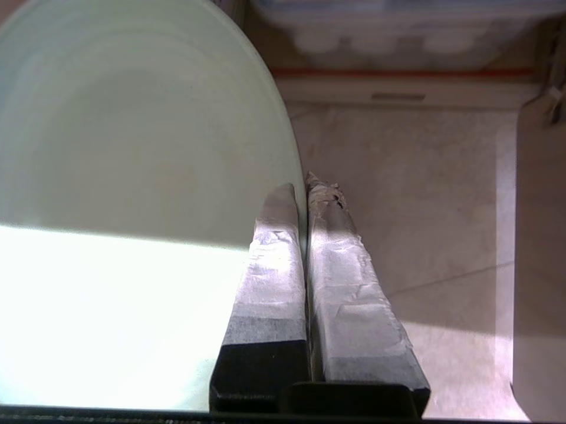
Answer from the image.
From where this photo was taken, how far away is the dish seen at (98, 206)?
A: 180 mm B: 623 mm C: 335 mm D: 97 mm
A
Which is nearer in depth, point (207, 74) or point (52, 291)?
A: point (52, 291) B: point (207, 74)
B
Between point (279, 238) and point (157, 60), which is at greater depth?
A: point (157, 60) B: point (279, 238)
A
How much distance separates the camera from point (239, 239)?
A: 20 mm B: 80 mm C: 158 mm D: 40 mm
C
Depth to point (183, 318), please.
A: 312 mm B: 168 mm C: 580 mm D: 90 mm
B
